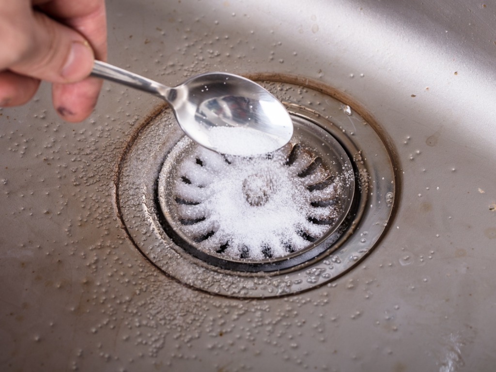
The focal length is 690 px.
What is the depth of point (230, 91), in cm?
26.9
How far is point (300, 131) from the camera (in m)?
0.30
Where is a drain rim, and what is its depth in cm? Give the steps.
Location: (252, 282)
Endpoints: (121, 220), (399, 184)
Apparent size = √((399 − 121)² + (220 − 184)²) = 280 px
Real size ≈ 11.3 cm
Depth = focal length × real size / apparent size = 690 × 11.3 / 280 = 27.8 cm
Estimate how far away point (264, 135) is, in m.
0.27
